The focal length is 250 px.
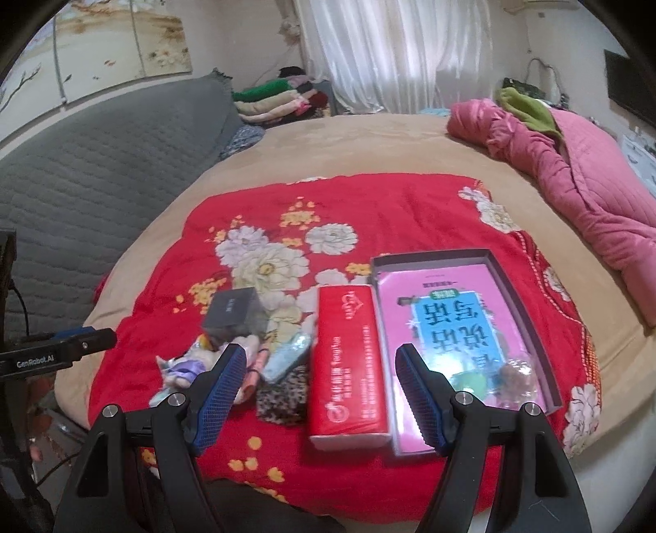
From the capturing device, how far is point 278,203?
0.646 meters

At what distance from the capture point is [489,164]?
2.374ft

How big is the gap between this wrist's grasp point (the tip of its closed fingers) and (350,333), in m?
0.130

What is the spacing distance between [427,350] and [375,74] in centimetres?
272.3

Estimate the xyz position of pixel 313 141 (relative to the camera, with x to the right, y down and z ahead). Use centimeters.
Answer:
(-4.7, -66.9, 109.3)

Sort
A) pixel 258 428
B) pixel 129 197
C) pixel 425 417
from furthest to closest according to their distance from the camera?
1. pixel 129 197
2. pixel 258 428
3. pixel 425 417

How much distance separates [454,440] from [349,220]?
0.525 m

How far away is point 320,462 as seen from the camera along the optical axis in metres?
0.227

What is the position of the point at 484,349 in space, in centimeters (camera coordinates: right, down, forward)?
(21.9, 9.4, 28.6)

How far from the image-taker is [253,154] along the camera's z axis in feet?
3.641

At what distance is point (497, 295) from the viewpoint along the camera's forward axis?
342 mm

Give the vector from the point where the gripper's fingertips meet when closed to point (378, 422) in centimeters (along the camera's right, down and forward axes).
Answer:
(4.6, 8.4, 5.8)

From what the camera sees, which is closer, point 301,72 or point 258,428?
point 258,428

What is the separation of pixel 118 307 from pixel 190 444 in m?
0.619

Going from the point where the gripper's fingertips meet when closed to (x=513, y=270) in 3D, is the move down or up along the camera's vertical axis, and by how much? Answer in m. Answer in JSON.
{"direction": "up", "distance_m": 0.054}

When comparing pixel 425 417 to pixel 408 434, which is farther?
pixel 408 434

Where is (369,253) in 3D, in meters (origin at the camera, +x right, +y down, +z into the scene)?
(0.087, -0.051, 0.467)

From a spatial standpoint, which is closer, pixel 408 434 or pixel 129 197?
pixel 408 434

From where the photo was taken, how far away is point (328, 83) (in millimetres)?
2019

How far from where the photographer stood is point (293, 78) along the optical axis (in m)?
1.742

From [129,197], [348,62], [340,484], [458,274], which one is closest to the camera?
[340,484]

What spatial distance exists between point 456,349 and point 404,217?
0.326 meters

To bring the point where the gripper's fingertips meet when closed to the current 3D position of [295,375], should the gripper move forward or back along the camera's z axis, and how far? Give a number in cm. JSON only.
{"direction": "forward", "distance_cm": 15.1}

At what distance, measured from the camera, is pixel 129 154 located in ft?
2.175

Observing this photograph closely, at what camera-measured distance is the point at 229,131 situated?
1373mm

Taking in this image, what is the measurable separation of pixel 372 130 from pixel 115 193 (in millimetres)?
1202

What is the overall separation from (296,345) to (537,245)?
54.6cm
